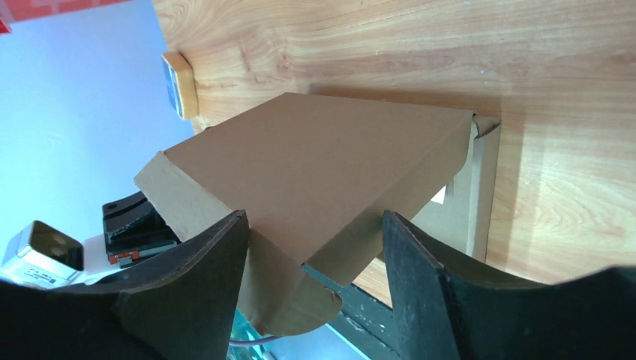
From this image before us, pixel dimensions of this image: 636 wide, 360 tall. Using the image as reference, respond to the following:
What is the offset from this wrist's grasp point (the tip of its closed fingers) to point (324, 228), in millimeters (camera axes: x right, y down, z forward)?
(10, 3, -14)

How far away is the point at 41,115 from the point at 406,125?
0.68 metres

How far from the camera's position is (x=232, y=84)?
470 mm

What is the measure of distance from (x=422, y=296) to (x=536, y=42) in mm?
157

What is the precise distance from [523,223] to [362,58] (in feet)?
0.55

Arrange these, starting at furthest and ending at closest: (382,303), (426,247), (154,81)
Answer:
(154,81) → (382,303) → (426,247)

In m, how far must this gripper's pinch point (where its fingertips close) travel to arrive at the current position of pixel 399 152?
0.07

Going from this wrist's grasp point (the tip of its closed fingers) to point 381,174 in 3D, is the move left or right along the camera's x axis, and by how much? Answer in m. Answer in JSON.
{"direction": "right", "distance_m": 0.039}

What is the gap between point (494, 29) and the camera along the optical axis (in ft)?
0.59

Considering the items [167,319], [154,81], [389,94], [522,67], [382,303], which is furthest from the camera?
[154,81]

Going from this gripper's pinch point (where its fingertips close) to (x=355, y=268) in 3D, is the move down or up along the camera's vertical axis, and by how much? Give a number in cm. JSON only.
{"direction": "down", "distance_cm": 2.3}

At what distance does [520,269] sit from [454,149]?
10.5 cm

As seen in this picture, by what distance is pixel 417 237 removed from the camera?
0.339 feet

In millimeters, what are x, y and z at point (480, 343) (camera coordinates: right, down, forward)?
(32, 32, 61)

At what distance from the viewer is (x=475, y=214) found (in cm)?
22.0

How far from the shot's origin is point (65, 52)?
1.914ft

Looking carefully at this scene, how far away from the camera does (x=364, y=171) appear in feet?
0.54

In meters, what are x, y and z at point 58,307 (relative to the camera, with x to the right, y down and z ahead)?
(-0.036, 0.018, 0.044)

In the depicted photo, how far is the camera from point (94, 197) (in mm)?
663

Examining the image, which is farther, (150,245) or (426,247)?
(150,245)

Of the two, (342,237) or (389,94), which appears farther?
(389,94)

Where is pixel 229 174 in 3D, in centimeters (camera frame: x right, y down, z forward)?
(-5.2, -0.2, 19.5)

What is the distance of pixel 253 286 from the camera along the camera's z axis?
0.14 metres

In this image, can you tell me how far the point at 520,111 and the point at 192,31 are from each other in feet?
1.62

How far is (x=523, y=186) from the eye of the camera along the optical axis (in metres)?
0.20

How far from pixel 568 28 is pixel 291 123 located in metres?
0.17

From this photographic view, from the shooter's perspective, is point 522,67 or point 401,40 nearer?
point 522,67
